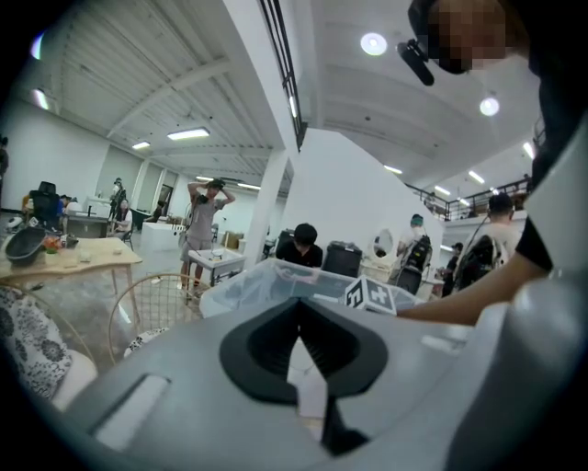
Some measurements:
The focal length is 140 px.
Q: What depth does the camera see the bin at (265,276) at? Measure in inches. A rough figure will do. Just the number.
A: 20
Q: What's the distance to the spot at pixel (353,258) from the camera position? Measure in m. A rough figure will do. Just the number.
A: 2.09
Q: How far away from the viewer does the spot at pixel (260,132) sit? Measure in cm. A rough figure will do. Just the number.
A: 216
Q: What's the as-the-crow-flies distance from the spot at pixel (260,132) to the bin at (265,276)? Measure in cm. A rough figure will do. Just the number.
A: 261
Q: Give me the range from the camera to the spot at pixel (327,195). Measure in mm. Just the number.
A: 2896
